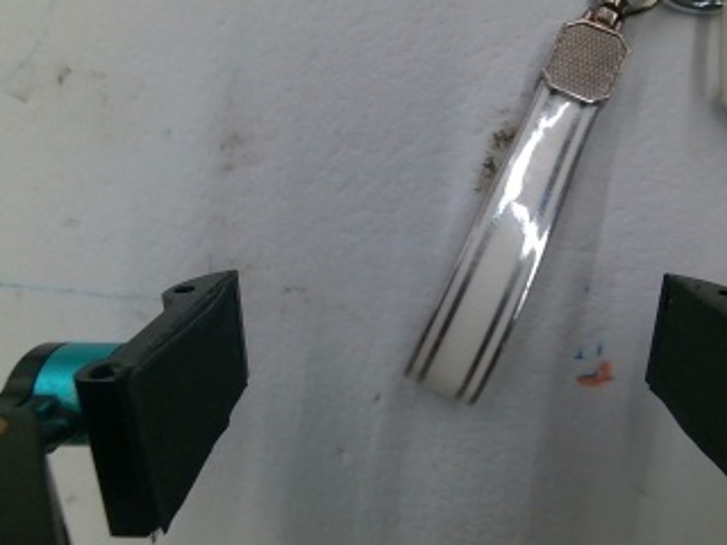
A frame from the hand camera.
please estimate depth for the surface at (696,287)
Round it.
0.08 m
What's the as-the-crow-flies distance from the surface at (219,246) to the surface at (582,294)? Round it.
0.09 m
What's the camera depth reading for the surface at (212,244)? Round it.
0.13 m
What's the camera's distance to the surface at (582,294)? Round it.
0.12 m
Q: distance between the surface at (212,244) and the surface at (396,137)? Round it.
0.06 m
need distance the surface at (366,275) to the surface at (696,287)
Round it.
0.07 m
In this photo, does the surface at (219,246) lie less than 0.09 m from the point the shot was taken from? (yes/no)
no
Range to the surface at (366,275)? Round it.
0.13 m
